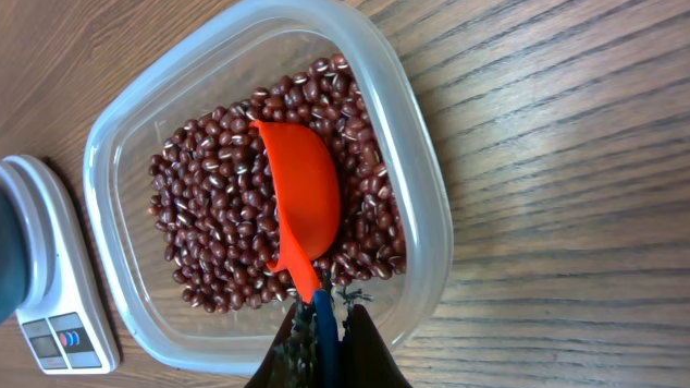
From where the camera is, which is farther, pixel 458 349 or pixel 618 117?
pixel 458 349

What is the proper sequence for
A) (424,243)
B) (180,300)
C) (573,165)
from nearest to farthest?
(424,243) < (573,165) < (180,300)

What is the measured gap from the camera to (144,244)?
27.7 centimetres

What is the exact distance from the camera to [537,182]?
138 millimetres

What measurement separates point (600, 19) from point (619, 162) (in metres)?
0.050

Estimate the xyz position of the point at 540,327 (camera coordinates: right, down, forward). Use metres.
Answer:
(0.080, 0.054, 0.144)

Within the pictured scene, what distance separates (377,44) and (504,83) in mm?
73

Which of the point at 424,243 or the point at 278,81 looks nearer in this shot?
the point at 424,243

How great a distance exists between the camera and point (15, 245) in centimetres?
28.5

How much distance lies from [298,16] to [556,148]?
0.104m

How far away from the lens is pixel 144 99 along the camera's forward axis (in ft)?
0.449

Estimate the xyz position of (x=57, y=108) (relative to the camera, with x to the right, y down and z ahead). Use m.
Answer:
(-0.265, -0.079, 0.320)

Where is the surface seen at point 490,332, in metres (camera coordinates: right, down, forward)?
(0.063, 0.061, 0.154)

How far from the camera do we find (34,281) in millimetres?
300

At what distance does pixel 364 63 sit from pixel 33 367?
1.907 feet

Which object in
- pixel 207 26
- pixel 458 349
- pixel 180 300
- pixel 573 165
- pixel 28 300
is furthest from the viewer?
pixel 28 300

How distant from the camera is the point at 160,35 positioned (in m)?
0.237

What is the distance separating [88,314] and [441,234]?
341mm

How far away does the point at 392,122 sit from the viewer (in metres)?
0.086

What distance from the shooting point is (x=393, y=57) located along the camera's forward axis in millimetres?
92

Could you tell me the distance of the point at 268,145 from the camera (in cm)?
12.4

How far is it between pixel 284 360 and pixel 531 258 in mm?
117

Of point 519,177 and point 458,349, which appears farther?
point 458,349
